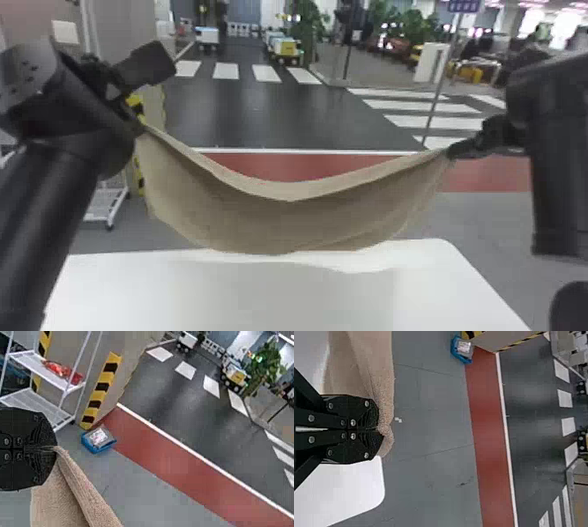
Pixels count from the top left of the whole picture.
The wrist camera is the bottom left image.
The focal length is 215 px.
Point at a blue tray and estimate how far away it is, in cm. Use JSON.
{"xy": [98, 447], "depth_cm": 198.0}
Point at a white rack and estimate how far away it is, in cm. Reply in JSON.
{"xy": [35, 364], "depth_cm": 172.6}
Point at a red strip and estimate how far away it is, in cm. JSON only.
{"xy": [201, 484], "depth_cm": 243.8}
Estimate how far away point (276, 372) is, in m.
7.227
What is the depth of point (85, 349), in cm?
177.4
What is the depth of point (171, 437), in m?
2.954
